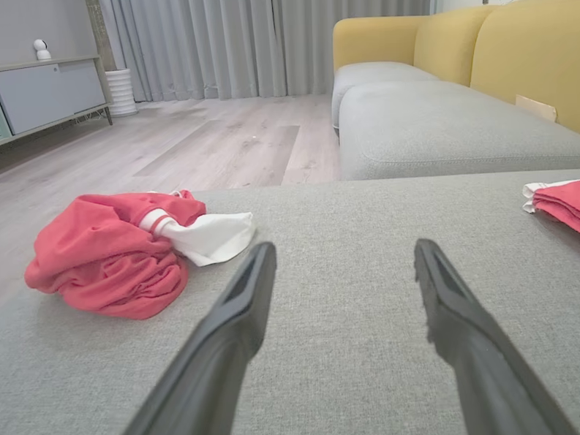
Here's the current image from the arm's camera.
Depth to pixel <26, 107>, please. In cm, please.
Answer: Around 217.3 cm.
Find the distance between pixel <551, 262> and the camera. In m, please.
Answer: The depth is 0.281 m.
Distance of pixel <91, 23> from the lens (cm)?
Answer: 310.1 cm or so.
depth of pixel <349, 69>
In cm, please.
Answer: I'd say 237.4 cm.
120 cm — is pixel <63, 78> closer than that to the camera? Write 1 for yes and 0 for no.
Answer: 0
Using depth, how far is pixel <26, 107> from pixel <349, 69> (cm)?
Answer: ~191.6 cm
